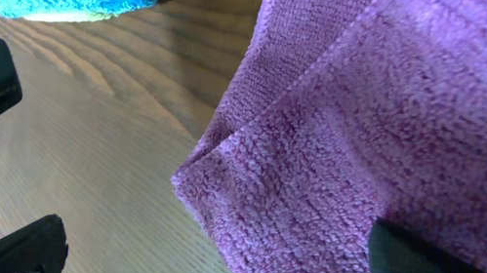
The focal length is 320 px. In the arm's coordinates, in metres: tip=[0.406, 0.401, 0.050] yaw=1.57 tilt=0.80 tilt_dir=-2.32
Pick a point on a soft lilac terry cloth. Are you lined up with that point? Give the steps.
Soft lilac terry cloth: at (367, 131)
Spot straight below the gripper: (253, 226)
Error right in the image ≈ 0.037 m
Error up in the image ≈ 0.034 m
Image right, in the arm's axes = (cos(yaw), sin(yaw)) = (cos(1.57), sin(1.57)) = (0.001, 1.000)
Image up, in the arm's axes = (-sin(yaw), cos(yaw)) = (-1.000, 0.001)
Move = error right * image right + error up * image up = 0.037 * (0.001, 1.000) + 0.034 * (-1.000, 0.001) = (-0.034, 0.037) m
New position = tip + move = (0.406, 0.401) + (-0.034, 0.037) = (0.372, 0.438) m
Length of the move = sqrt((-0.034)^2 + 0.037^2) = 0.050 m
Lined up (within 0.02 m)? 0.050 >= 0.02, so no
